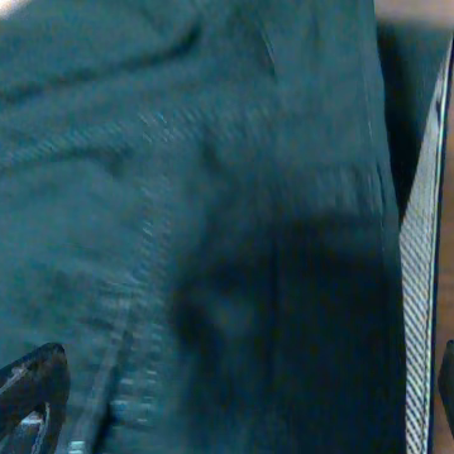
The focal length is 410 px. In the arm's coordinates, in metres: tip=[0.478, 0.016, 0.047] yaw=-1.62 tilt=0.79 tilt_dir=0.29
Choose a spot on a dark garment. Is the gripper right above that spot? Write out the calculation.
Dark garment: at (187, 253)
Where the gripper would land: (296, 369)
Error right in the picture: about -0.042 m
Error up in the picture: about 0.043 m
Picture right, in the arm's axes = (cos(yaw), sin(yaw)) = (cos(-1.62), sin(-1.62)) = (-0.049, -0.999)
Picture up, in the arm's axes = (-sin(yaw), cos(yaw)) = (0.999, -0.049)
Move = error right * picture right + error up * picture up = -0.042 * (-0.049, -0.999) + 0.043 * (0.999, -0.049) = (0.045, 0.040) m
New position = tip + move = (0.478, 0.016) + (0.045, 0.040) = (0.523, 0.056) m
Length of the move = sqrt(0.045^2 + 0.040^2) = 0.060 m
Lined up (within 0.02 m)? 0.060 >= 0.02, so no
